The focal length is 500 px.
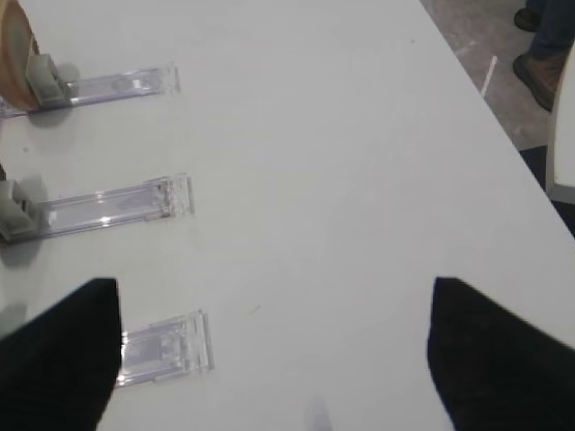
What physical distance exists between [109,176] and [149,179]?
0.035 meters

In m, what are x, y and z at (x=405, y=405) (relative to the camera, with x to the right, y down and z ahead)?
(0.071, 0.114, 0.309)

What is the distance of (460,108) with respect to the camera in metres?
0.454

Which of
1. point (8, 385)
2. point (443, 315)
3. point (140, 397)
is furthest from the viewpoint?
point (140, 397)

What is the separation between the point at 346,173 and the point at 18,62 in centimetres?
28.6

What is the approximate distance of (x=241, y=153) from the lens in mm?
432

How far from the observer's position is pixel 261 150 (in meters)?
0.433

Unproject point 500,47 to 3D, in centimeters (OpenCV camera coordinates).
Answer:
(66.7, -52.7, 159.9)

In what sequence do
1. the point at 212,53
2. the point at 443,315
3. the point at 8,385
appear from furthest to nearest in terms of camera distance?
1. the point at 212,53
2. the point at 443,315
3. the point at 8,385

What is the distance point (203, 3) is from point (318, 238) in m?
0.338

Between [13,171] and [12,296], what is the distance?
12.5 centimetres

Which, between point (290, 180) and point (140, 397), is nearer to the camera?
point (140, 397)

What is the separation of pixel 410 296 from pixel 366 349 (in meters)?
0.050

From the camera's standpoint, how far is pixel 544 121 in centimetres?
140.2

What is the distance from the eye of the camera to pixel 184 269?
367mm

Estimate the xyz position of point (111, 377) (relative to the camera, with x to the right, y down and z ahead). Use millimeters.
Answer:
(-40, 37, 115)

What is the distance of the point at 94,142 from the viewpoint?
0.446m

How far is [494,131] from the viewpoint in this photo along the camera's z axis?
0.436 metres

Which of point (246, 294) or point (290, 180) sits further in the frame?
point (290, 180)

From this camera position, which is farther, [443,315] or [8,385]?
[443,315]

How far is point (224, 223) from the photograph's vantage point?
1.282 feet

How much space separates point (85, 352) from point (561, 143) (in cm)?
45.7

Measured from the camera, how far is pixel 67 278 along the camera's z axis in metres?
0.367
